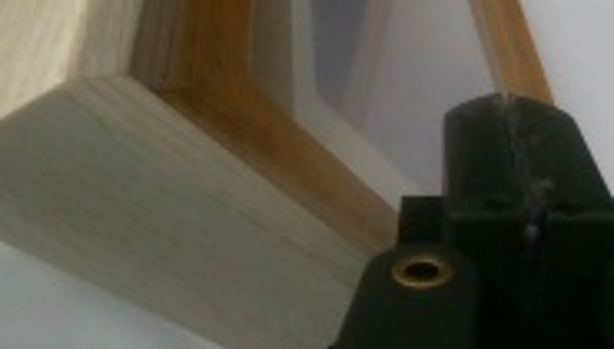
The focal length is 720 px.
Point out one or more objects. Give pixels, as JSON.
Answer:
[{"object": "shiny glass", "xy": [376, 11]}]

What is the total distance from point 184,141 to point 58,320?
0.707 feet

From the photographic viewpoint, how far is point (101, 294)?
27.3 centimetres

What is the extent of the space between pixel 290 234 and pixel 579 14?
10.87 inches

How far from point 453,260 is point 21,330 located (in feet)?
0.763

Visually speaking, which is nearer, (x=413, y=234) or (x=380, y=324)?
(x=380, y=324)

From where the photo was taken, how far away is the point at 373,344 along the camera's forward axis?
6.2cm

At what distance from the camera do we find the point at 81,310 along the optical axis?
0.271 metres

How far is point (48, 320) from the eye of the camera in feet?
0.891

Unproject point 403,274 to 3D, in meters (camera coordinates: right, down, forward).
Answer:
(0.010, 0.010, 0.072)

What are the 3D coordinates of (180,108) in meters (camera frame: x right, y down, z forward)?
(-0.012, -0.007, 0.073)

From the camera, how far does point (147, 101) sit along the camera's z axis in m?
0.070

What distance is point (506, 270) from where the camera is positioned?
78 mm

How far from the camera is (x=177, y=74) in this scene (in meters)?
0.074

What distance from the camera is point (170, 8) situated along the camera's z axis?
0.258ft
